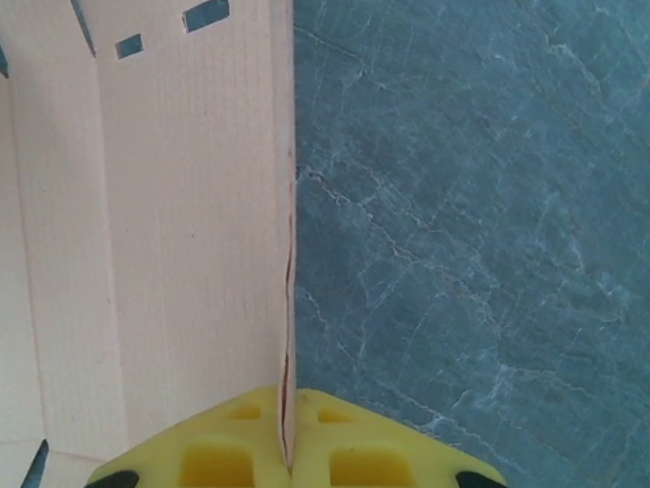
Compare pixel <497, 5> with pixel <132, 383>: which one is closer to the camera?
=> pixel <132, 383>
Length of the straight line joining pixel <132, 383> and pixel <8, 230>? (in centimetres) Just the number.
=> 7.3
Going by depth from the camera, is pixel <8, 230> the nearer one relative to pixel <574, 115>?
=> yes
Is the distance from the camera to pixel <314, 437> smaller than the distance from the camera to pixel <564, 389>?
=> yes
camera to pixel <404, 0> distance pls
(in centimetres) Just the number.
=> 26.8
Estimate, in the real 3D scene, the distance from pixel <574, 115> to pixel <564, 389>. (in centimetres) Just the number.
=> 15.2
